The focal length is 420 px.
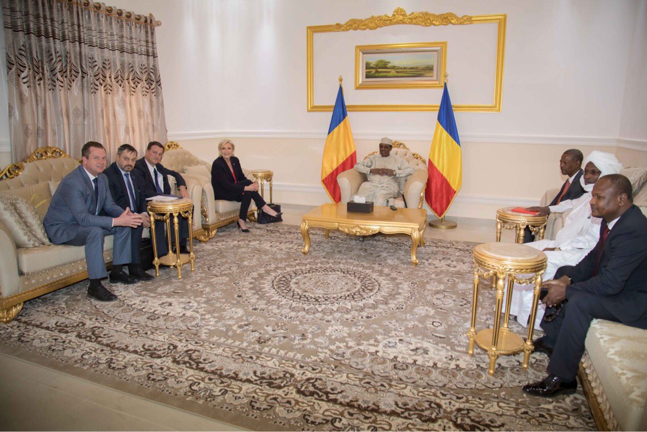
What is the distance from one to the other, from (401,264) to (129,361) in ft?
9.11

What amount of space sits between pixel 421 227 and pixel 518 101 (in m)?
2.79

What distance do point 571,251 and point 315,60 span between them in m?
5.02

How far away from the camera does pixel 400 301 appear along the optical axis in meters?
3.54

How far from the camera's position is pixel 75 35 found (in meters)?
4.73

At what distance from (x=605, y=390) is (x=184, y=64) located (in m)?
6.64

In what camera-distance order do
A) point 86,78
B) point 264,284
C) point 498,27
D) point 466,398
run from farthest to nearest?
point 498,27 → point 86,78 → point 264,284 → point 466,398

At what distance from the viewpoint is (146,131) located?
577 cm

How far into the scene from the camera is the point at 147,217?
13.4 ft

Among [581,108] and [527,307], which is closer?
[527,307]

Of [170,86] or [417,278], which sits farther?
[170,86]

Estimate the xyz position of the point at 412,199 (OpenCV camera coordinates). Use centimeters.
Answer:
(113, -21, 532)

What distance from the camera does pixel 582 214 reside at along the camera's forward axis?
10.5 ft

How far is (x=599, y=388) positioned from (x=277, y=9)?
263 inches

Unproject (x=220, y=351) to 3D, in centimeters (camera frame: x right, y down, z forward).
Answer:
(-68, 89, 277)

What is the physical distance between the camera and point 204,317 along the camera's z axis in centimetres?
326

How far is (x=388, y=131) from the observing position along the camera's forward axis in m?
6.59

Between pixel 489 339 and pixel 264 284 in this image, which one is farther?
pixel 264 284

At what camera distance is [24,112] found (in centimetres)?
430

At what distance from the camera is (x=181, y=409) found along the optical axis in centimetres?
222

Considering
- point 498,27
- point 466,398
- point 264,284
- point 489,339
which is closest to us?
point 466,398

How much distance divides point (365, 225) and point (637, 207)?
2493 millimetres

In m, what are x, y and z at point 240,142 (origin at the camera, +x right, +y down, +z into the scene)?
(-1.47, -1.30, 7.48)
